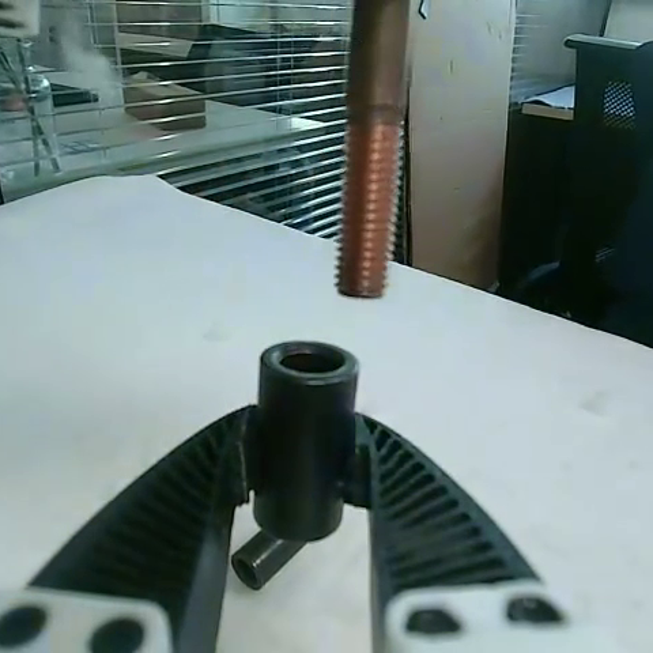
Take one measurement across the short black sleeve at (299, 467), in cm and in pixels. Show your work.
Real span ≈ 4.3 cm
Edge pixels: (295, 540), (307, 342)
Apparent span = √((307 − 295)² + (540 − 342)²) = 198 px
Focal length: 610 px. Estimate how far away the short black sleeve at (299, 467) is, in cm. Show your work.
Distance from the camera = focal length × real span / apparent span = 610 × 4.3 / 198 = 13.2 cm
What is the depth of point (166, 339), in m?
0.456
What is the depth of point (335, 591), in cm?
27.0
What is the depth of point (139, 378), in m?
0.410
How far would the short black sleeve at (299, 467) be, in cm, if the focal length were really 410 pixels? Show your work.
Distance from the camera = focal length × real span / apparent span = 410 × 4.3 / 198 = 8.9 cm
